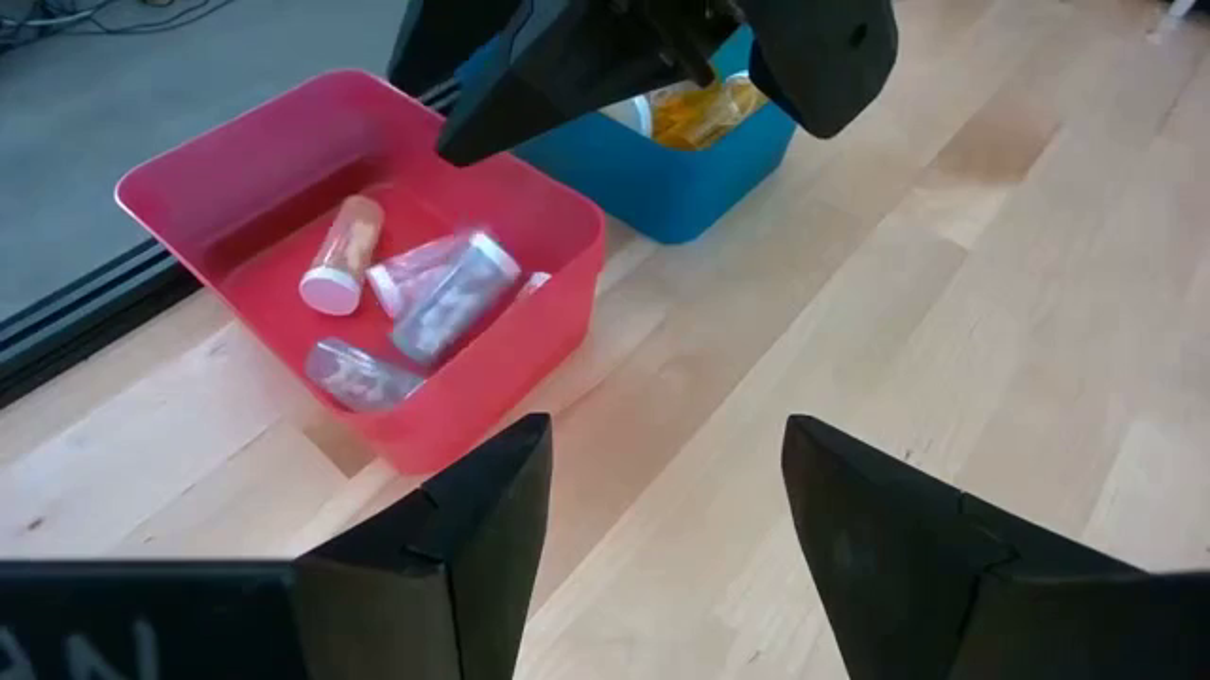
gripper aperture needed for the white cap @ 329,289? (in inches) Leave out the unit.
1.1
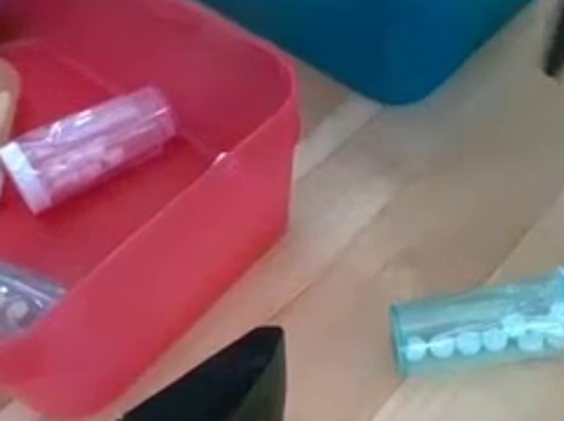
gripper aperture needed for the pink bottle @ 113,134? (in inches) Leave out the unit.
1.0
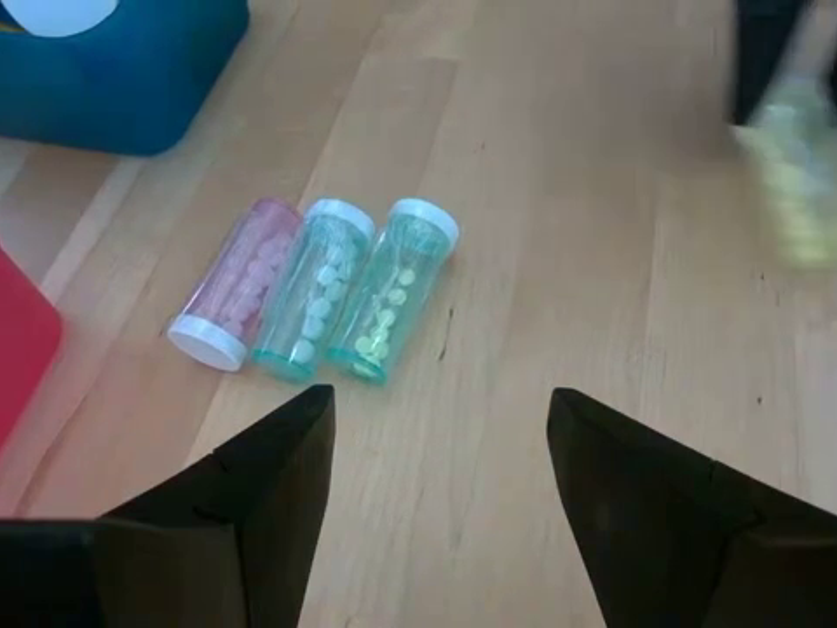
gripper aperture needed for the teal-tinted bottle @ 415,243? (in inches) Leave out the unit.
1.0
